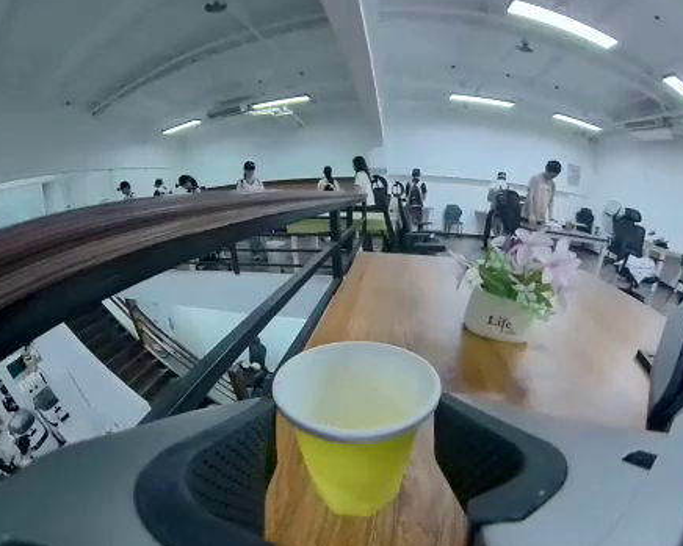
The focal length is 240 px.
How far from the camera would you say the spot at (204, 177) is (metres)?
About 5.494m from the camera.
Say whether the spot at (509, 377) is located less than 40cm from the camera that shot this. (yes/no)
yes
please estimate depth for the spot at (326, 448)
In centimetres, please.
Looks like 7.0cm.
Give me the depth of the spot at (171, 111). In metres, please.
I'd say 4.308m.
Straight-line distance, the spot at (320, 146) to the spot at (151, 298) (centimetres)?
It's about 450.6cm.
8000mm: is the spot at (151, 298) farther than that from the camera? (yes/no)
no
